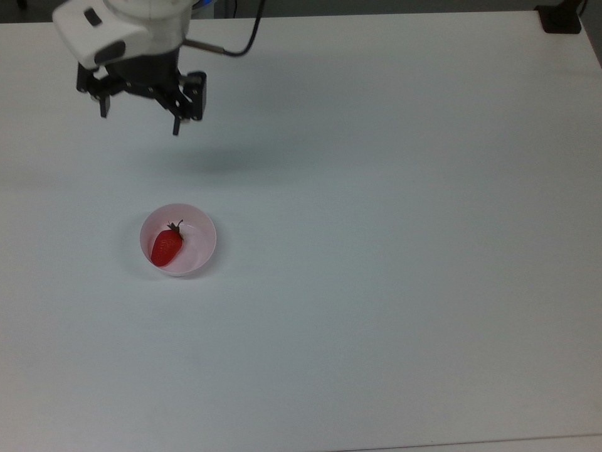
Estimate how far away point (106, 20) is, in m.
0.509
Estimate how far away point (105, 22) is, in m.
0.509
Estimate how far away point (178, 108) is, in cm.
66.2
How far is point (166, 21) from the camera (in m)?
0.511
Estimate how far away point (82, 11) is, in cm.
51.5
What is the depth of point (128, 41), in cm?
51.7
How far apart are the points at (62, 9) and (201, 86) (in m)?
0.172
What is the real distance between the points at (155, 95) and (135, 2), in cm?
15.2
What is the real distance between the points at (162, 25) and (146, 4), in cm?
2.9
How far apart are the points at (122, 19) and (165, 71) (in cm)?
8.9
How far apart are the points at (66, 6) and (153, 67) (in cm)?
10.1
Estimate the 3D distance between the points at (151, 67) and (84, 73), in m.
0.104
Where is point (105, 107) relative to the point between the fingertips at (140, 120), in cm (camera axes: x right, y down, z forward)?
-3.9, -1.2, -2.6
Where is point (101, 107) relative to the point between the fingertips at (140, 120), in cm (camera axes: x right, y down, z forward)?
-4.4, -1.1, -2.8
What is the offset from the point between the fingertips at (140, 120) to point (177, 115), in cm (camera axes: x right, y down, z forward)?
5.1, 0.2, -4.3
